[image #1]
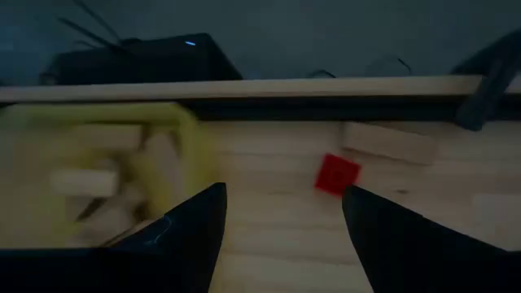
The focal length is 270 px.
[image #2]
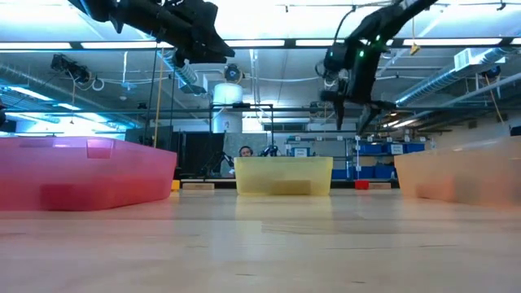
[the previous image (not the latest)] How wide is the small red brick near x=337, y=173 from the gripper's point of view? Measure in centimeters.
Around 3.2 cm.
